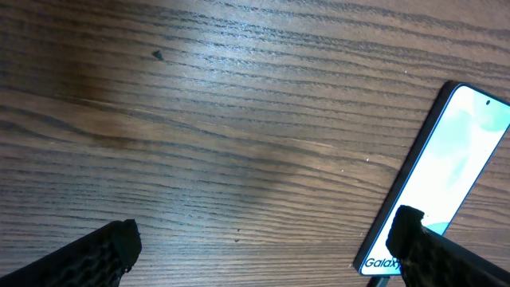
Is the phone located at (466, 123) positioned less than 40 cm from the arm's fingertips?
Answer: Yes.
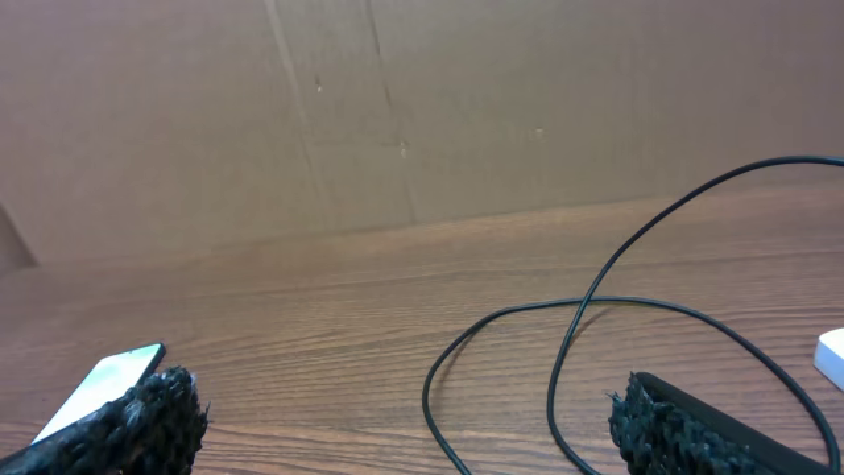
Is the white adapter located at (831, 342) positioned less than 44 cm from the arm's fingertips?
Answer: Yes.
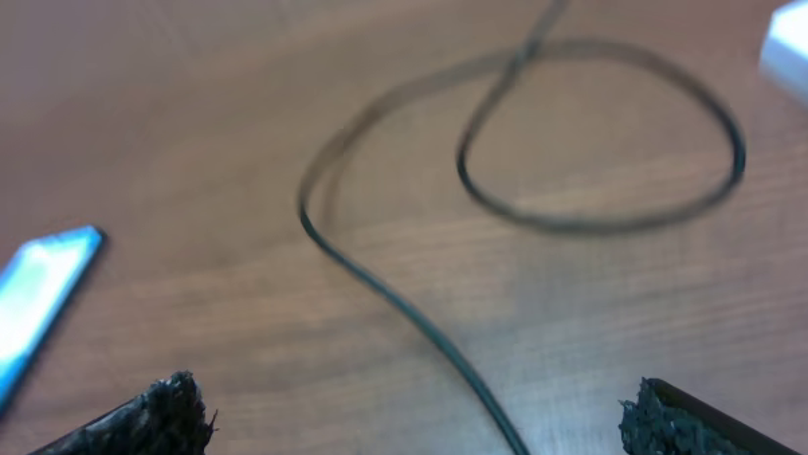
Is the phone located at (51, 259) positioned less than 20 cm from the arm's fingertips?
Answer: No.
